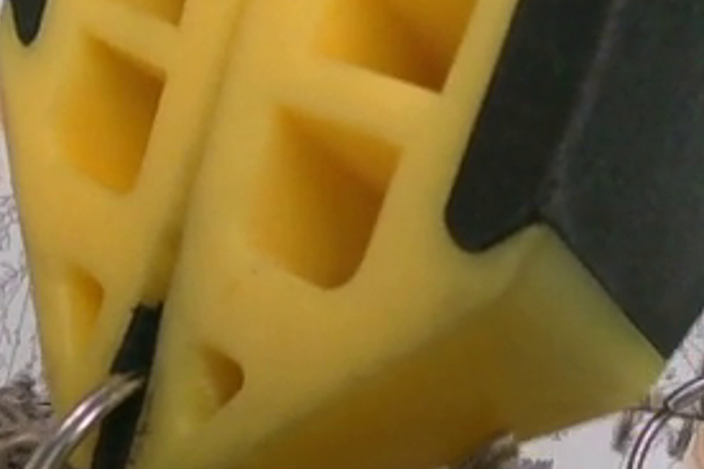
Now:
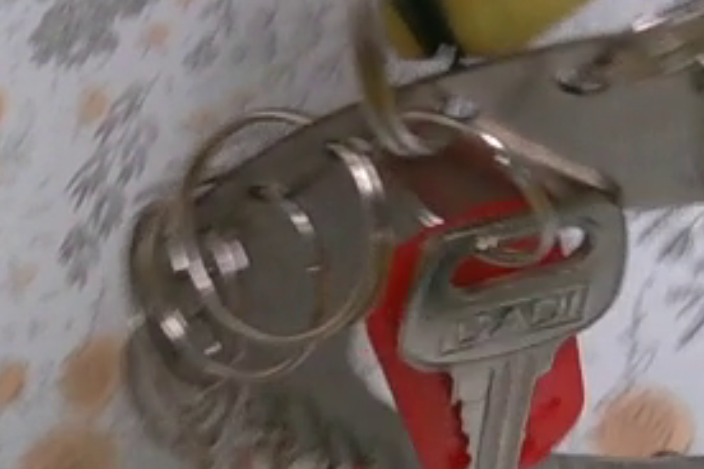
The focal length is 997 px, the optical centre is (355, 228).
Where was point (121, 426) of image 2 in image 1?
hidden
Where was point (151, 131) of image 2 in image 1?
hidden
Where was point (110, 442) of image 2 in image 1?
hidden
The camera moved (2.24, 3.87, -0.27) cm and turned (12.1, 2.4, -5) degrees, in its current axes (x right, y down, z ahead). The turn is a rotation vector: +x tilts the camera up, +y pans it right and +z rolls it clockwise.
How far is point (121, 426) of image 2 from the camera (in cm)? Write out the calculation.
Same point in image 1: hidden, so can't triangulate
Depth by eye ~ 35.7 cm
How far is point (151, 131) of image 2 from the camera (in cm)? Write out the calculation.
Same point in image 1: hidden, so can't triangulate
Depth by eye ~ 43.6 cm
